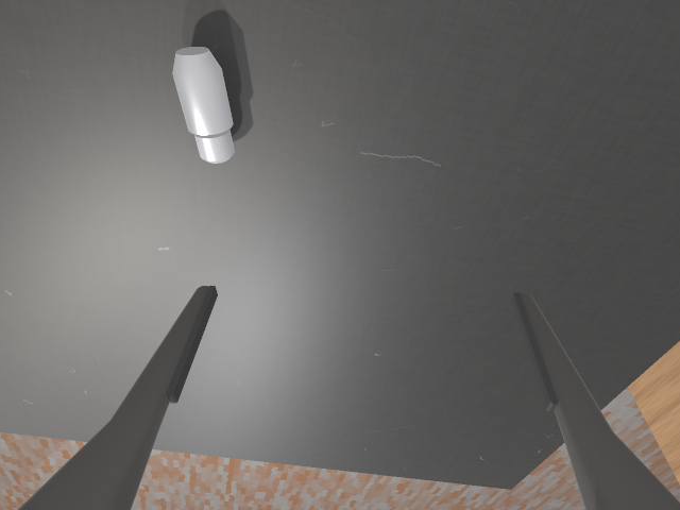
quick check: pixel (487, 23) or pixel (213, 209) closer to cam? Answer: Pixel (487, 23) is closest.
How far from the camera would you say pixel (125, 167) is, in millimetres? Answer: Maybe 200 mm.
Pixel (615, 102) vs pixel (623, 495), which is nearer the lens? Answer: It looks like pixel (623, 495) is nearer.
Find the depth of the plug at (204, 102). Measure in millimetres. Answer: It's about 162 mm away.
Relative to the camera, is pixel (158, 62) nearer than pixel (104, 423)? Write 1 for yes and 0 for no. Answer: 1
